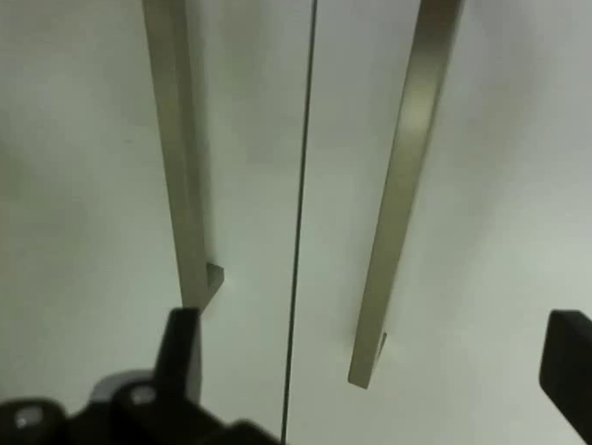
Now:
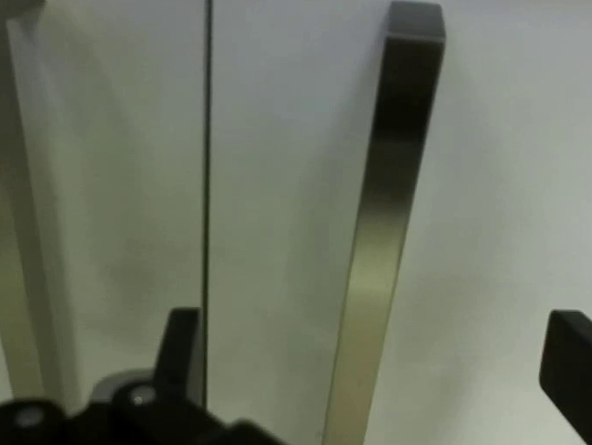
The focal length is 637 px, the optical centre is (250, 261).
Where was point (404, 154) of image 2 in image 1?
[443, 29]
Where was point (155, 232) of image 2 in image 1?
[271, 72]
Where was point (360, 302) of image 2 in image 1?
[407, 137]
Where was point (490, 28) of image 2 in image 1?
out of view
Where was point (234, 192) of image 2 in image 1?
[330, 46]
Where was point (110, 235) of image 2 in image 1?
[238, 71]
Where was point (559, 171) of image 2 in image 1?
[579, 48]
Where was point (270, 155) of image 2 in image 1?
[358, 19]
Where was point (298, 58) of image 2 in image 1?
out of view
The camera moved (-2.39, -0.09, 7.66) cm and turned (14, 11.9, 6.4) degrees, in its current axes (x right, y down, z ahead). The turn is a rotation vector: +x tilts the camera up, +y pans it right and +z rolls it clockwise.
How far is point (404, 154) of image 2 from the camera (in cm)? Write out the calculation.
Match in image 1: (443, 29)
Lens distortion: small
With the camera's turn undone = (443, 29) rotated by (-14, -11.9, -6.4) degrees = (282, 188)
Parallax in x = 282 - 404 = -122 px
Pixels from centre = 282 - 250 = 32 px
Depth = (focal length · move right - pixels from centre · move ahead) / parallax = (637 · (-2.39) - 32 · 7.66) / (-122) = (-1522.43 - 245.12) / (-122) = -1767.55 / (-122) = 14.5 cm
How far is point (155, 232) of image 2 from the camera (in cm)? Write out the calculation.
Match in image 1: (271, 72)
Lens distortion: small
With the camera's turn undone = (271, 72) rotated by (-14, -11.9, -6.4) degrees = (127, 238)
Parallax in x = 127 - 155 = -28 px
Pixels from centre = 127 - 250 = -123 px
Depth = (focal length · move right - pixels from centre · move ahead) / parallax = (637 · (-2.39) - (-123) · 7.66) / (-28) = (-1522.43 - (-942.18)) / (-28) = -580.25 / (-28) = 20.7 cm
